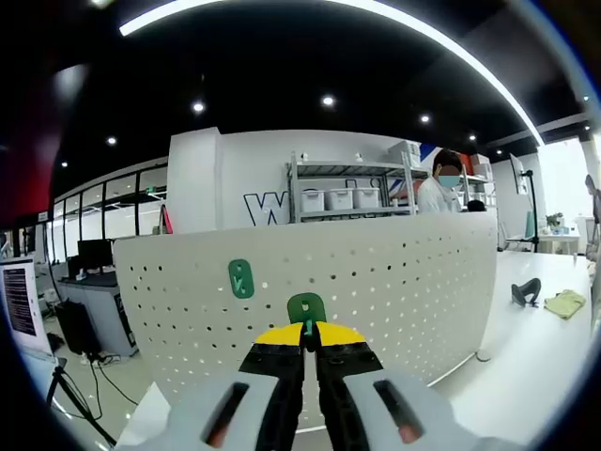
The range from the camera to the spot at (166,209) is 81.7 inches.
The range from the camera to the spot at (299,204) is 79.1 inches.
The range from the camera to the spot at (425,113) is 95.7 inches.
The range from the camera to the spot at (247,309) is 8.2 inches.
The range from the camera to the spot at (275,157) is 102.4 inches.
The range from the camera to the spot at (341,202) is 85.4 inches.
